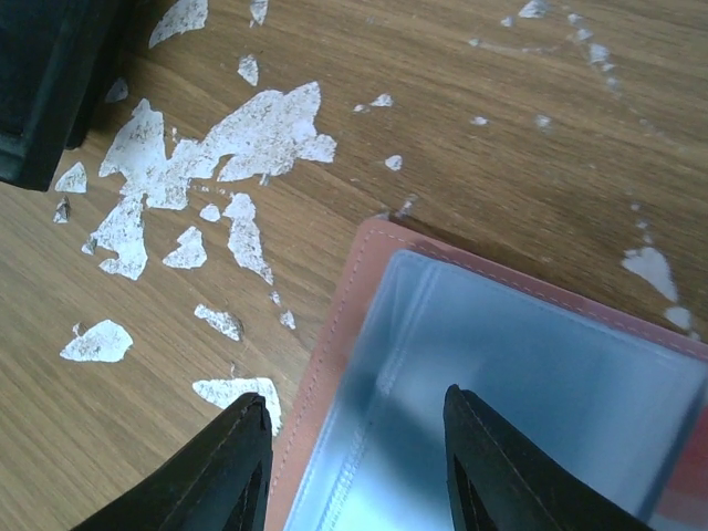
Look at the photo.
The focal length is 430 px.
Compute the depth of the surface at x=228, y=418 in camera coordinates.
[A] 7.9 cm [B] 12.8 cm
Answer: A
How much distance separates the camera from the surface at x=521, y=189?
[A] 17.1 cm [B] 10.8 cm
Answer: B
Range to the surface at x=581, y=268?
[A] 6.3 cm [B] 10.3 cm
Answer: B
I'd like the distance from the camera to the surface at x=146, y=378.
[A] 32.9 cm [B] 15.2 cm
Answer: B
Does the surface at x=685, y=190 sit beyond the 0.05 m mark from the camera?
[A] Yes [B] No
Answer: A
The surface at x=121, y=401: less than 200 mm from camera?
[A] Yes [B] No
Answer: A
